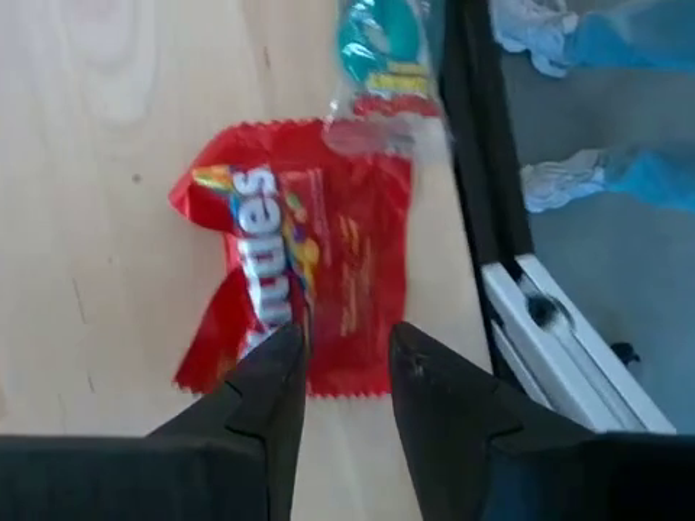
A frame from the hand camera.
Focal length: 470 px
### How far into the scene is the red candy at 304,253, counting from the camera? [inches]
4.9

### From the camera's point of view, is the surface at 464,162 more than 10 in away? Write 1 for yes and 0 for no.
0

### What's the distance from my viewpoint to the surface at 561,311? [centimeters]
14.7

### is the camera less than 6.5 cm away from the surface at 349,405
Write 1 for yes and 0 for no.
0

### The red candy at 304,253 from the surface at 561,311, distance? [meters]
0.081

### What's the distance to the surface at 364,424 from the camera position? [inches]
5.9

